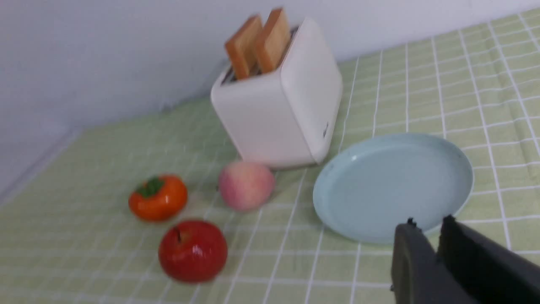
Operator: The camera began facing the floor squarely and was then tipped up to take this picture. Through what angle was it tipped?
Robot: 59 degrees
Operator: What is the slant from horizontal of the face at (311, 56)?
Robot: 87 degrees
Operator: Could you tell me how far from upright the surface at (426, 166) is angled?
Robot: 88 degrees
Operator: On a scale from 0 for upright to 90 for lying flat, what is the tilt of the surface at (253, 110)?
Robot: 1 degree
